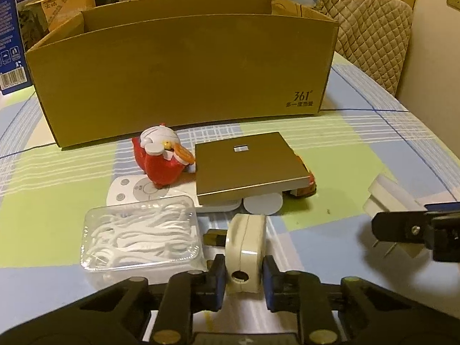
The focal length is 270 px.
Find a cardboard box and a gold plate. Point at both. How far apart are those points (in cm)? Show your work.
Cardboard box: at (185, 58), depth ≈ 22.7 cm
Gold plate: at (236, 168), depth ≈ 21.4 cm
Gap in the image plane ≈ 12.1 cm
Depth gap = 22.7 - 21.4 = 1.3 cm
Total distance = sqrt(gap in the image plane^2 + depth gap^2) = sqrt(12.1^2 + 1.3^2) = 12.2 cm
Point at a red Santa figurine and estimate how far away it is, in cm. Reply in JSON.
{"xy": [161, 155], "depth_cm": 19.6}
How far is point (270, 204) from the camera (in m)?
0.210
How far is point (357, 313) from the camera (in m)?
0.075
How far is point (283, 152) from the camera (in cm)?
22.8
